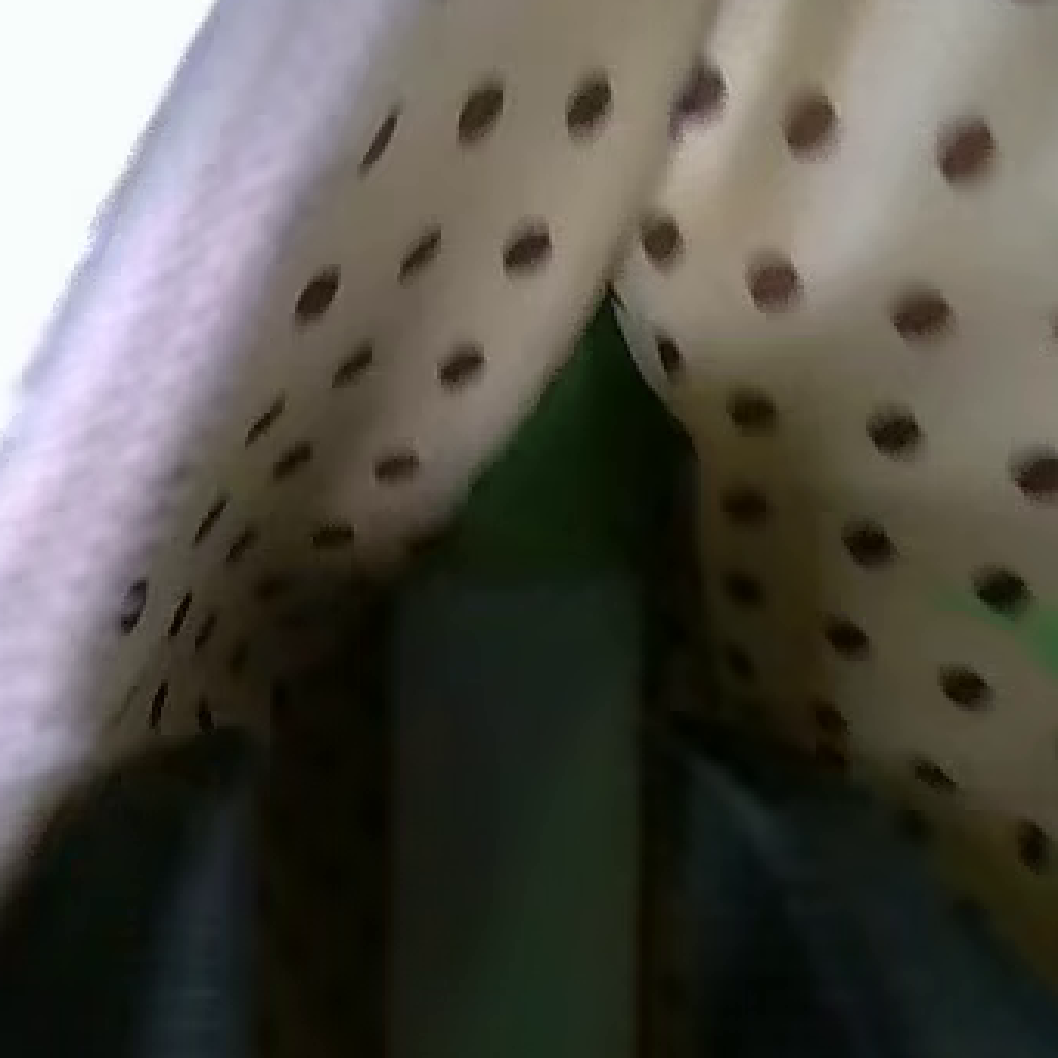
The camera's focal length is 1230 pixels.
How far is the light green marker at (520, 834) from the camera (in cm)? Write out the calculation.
Real span ≈ 2.0 cm
Opposite edges: (392, 828), (640, 841)
Span in pixels = √((640 − 392)² + (841 − 828)²) = 248 px
Distance = focal length × real span ÷ span in pixels = 1230 × 2.0 ÷ 248 = 9.9 cm
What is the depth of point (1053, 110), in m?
0.07
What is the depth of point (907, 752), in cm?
9.0
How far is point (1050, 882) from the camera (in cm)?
8.1
